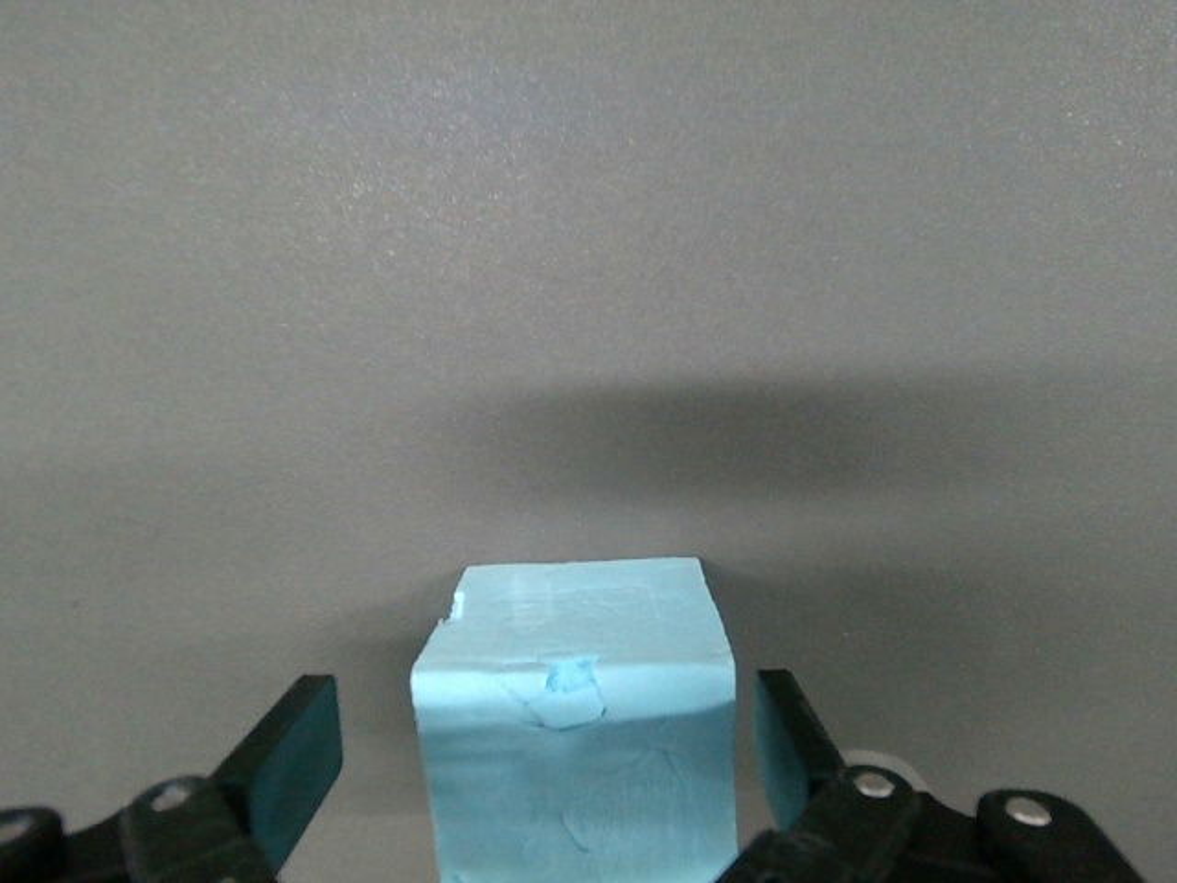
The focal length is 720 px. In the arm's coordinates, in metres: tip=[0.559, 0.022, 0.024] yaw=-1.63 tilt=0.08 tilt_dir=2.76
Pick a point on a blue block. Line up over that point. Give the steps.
Blue block: at (572, 734)
Where the gripper would land: (549, 718)
Offset right in the image ~ 0.007 m
Offset up in the image ~ 0.014 m, after correcting for the viewing angle (in raw pixels, the point is below the landing spot)
Image right, in the arm's axes = (cos(yaw), sin(yaw)) = (cos(-1.63), sin(-1.63)) = (-0.059, -0.998)
Image up, in the arm's axes = (-sin(yaw), cos(yaw)) = (0.998, -0.059)
Move = offset right * image right + offset up * image up = 0.007 * (-0.059, -0.998) + 0.014 * (0.998, -0.059) = (0.014, -0.008) m
New position = tip + move = (0.559, 0.022) + (0.014, -0.008) = (0.573, 0.014) m
Distance to move = sqrt(0.014**2 + (-0.008)**2) = 0.016 m
Lined up before the move (within 0.02 m)? 0.016 < 0.02, so yes
